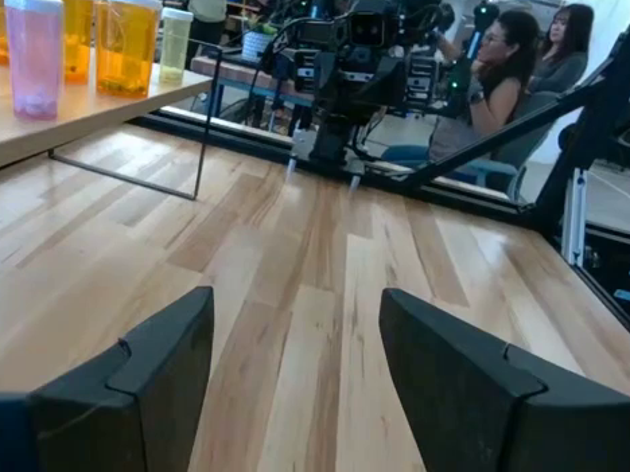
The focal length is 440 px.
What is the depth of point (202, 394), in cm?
9.3
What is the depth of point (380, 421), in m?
0.294
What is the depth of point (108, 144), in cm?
65.9
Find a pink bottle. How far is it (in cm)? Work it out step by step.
Location: (34, 10)
Edge pixels: (10, 54), (62, 54)
Apparent size = 62 - 10 = 52 px
Actual size ≈ 2.6 cm
Distance from the camera = focal length * actual size / apparent size = 440 * 2.6 / 52 = 22.0 cm
